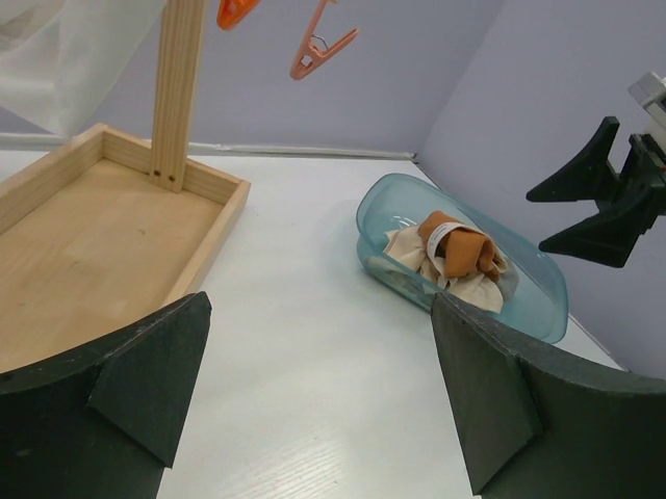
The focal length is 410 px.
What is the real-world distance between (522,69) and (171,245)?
2.633 feet

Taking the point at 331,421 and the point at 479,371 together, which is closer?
the point at 479,371

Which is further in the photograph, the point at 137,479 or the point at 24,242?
the point at 24,242

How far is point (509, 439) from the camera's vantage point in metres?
0.09

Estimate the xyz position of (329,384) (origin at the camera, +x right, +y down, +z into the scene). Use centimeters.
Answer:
(-0.8, 15.2, 47.9)

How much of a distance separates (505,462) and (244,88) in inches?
29.96

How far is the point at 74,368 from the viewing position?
8.0cm

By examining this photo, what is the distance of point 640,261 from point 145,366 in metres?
0.89

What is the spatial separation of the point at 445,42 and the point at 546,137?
11.78 inches

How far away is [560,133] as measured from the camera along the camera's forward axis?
826 millimetres

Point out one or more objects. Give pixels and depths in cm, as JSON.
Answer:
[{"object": "teal tub", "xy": [541, 301], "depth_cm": 66.5}, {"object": "shallow wooden tray", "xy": [95, 239], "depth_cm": 49.9}]

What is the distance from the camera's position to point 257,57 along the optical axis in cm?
70.4

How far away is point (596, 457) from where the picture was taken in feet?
0.20

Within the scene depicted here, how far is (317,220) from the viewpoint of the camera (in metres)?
0.71

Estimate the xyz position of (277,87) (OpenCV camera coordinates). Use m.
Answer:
(-0.111, -0.317, 0.767)

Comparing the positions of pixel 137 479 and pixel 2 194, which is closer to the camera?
pixel 137 479

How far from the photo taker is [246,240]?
23.86 inches

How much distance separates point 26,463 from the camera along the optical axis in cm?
6.4
